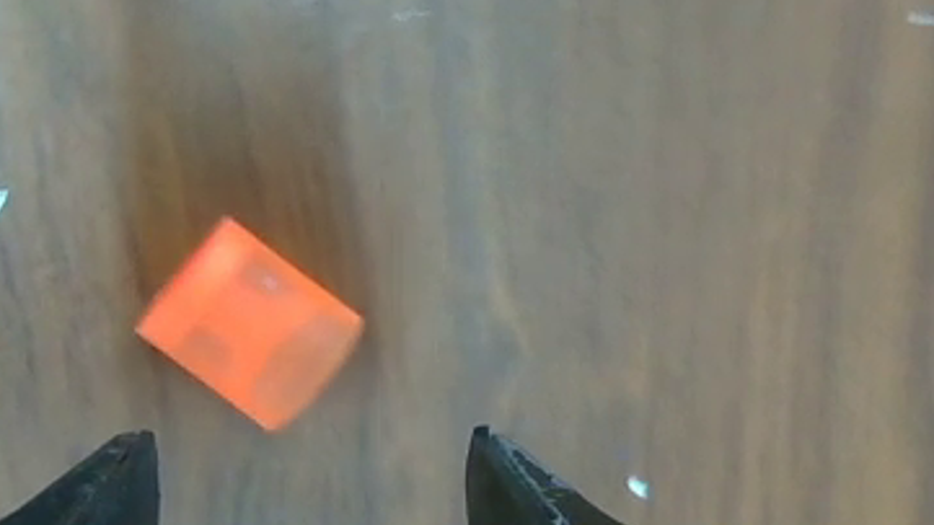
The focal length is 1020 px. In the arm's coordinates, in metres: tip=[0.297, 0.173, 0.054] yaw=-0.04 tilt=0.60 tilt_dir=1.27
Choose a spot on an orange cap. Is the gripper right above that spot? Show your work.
Orange cap: at (241, 321)
Where the gripper would land: (280, 383)
Offset right in the image ≈ -0.006 m
Offset up in the image ≈ 0.012 m
Image right, in the arm's axes = (cos(yaw), sin(yaw)) = (cos(-0.04), sin(-0.04)) = (0.999, -0.040)
Image up, in the arm's axes = (-sin(yaw), cos(yaw)) = (0.040, 0.999)
Move = offset right × image right + offset up × image up = -0.006 × (0.999, -0.040) + 0.012 × (0.040, 0.999) = (-0.006, 0.012) m
Goal = tip + move = (0.297, 0.173) + (-0.006, 0.012) = (0.291, 0.185) m
Distance to move = √((-0.006)² + 0.012²) = 0.013 m
Lined up (within 0.02 m)? 0.013 < 0.02, so yes
